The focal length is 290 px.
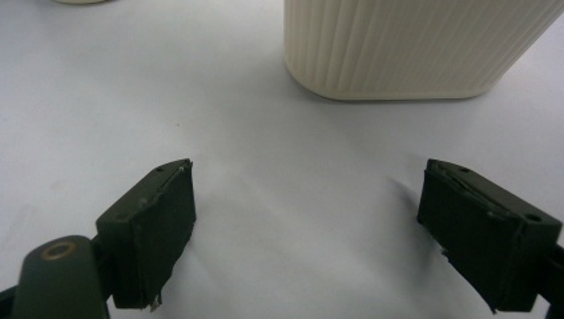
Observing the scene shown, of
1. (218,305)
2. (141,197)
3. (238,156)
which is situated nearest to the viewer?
(141,197)

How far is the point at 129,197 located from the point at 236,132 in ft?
0.191

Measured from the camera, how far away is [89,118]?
0.123 metres

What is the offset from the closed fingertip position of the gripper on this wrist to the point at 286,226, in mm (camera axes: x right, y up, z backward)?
(-7, -17, 11)

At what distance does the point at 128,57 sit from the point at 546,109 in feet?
0.622

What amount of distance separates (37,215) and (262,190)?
82mm

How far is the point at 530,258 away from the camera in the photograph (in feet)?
0.191

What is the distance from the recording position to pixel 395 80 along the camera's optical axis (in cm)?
11.4

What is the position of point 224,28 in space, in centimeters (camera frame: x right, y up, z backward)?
(-2.9, 6.7, -14.7)

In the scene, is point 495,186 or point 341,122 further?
point 341,122

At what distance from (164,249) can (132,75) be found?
0.097 metres

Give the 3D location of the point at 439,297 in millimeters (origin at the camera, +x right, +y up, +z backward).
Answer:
(50, -44, -91)

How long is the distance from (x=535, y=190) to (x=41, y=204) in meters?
0.183

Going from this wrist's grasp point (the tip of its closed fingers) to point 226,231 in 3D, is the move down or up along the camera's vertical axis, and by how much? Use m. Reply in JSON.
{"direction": "down", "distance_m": 0.019}

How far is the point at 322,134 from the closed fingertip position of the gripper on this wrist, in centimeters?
1.9

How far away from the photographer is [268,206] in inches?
4.12

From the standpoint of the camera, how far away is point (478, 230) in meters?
0.067

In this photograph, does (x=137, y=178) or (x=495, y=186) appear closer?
(x=495, y=186)

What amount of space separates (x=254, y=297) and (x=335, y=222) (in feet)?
0.120

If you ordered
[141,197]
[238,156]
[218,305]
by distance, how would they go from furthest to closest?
[238,156]
[218,305]
[141,197]

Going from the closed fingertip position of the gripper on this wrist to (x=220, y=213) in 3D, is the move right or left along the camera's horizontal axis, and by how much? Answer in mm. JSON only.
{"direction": "left", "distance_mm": 31}

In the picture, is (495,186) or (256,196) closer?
(495,186)

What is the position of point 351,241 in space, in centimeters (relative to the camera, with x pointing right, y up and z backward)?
(2.4, -2.8, -9.9)

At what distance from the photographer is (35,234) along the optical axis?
10.1cm

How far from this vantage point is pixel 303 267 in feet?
0.313

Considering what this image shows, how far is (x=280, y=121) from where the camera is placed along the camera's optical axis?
0.397ft

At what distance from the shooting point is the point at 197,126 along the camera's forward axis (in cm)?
12.0
